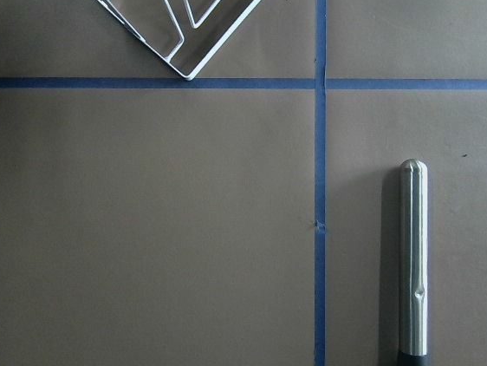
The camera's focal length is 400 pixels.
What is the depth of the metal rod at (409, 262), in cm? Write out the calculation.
Actual size ≈ 2.4 cm
Edges: (400, 262), (427, 263)
Apparent size = √((427 - 400)² + (263 - 262)²) = 27 px
Depth = focal length × actual size / apparent size = 400 × 2.4 / 27 = 35.6 cm
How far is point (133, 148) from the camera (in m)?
0.377
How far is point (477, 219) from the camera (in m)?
0.379
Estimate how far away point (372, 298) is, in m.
0.377
